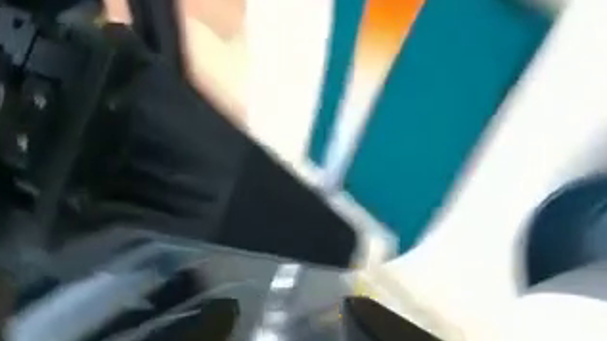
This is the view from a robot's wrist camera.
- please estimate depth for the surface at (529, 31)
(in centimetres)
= 30
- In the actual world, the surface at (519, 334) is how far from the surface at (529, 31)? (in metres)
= 0.14
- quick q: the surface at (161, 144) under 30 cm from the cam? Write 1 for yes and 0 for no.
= 1
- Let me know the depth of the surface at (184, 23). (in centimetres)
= 60
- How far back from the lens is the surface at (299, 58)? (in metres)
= 0.46
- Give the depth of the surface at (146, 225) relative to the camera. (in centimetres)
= 15
